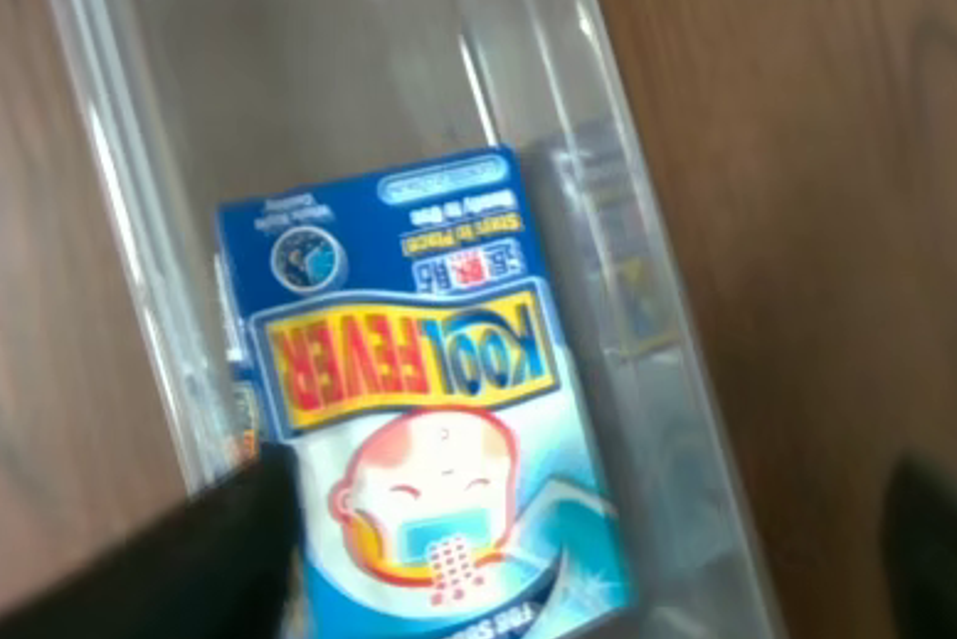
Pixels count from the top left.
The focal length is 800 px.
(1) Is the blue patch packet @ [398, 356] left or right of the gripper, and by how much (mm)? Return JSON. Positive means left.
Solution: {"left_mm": 65}
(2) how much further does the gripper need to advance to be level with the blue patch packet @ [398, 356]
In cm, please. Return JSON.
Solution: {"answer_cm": 15.0}
